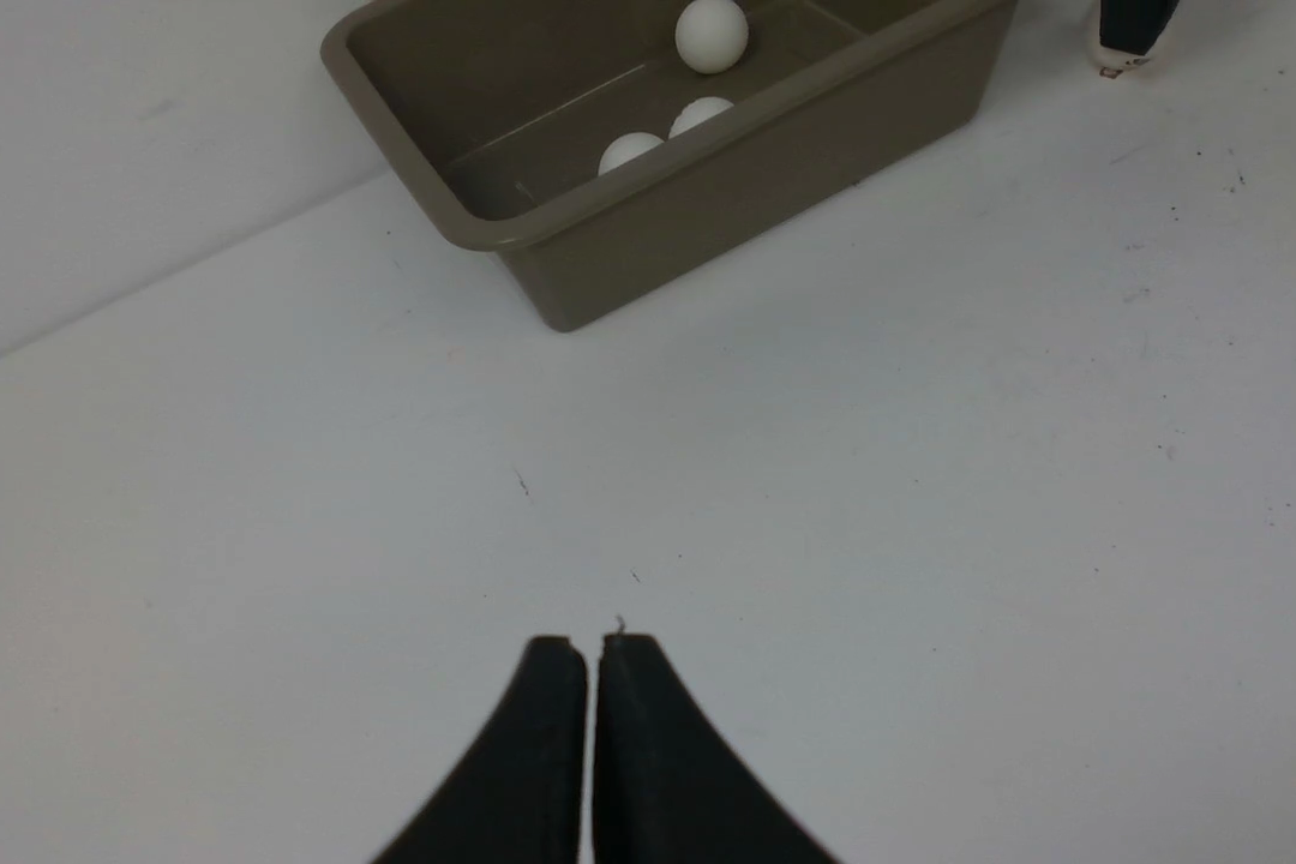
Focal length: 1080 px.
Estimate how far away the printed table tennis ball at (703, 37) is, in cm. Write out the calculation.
Physical span ≈ 3.9 cm
Endpoints: (675, 37), (748, 37)
Span in the image = 748 - 675 = 73 px
Depth = focal length · physical span / span in the image = 1080 · 3.9 / 73 = 57.7 cm
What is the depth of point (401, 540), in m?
0.454
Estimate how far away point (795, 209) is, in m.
0.517
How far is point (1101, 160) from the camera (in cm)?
50.3
